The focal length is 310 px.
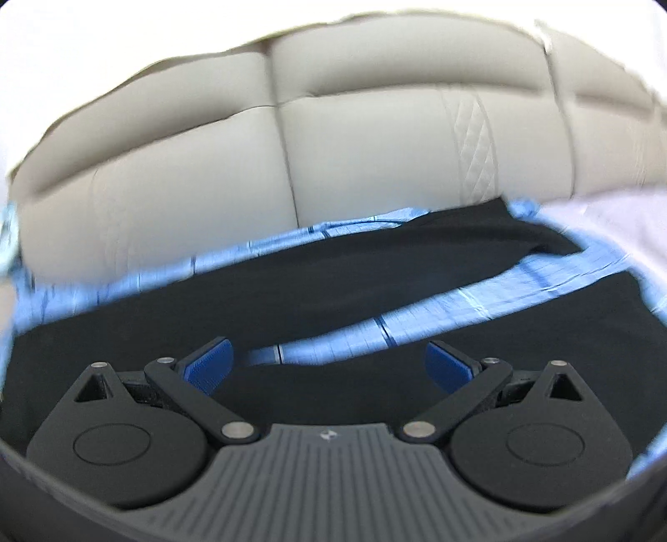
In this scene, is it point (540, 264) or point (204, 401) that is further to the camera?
point (540, 264)

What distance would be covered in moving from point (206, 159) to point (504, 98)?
0.622 metres

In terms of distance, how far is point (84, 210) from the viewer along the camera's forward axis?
0.485m

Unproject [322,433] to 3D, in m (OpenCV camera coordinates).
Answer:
(-0.001, 0.033, 0.056)

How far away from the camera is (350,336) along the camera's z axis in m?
0.306

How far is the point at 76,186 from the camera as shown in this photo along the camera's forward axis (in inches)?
19.13

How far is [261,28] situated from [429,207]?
0.490m

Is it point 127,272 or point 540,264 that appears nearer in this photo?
point 540,264

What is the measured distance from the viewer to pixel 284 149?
0.538 metres

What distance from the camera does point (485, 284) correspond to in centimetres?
34.4

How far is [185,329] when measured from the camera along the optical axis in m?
0.337

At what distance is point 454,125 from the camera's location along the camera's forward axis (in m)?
0.511

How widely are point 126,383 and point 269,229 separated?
0.493m

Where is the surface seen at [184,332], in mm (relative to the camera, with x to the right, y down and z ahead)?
(-172, 78, 334)

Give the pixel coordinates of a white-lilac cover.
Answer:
[604,217]

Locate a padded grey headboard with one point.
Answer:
[291,158]

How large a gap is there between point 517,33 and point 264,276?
31.11 inches

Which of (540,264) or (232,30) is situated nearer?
(540,264)

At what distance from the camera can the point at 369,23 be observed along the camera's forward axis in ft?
1.504
